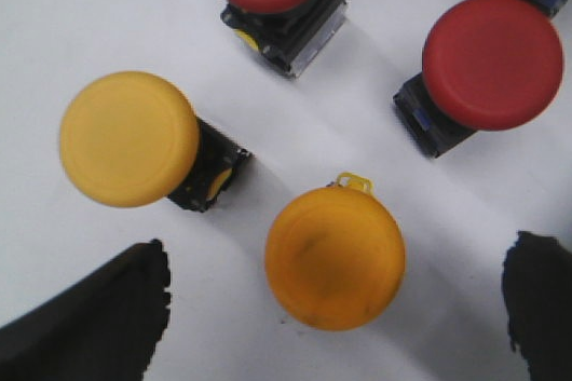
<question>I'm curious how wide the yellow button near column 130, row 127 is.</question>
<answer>3.7 centimeters.</answer>
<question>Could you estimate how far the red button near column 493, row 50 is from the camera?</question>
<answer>14.4 centimeters.</answer>
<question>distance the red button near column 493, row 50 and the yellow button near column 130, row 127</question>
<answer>10.1 centimeters.</answer>
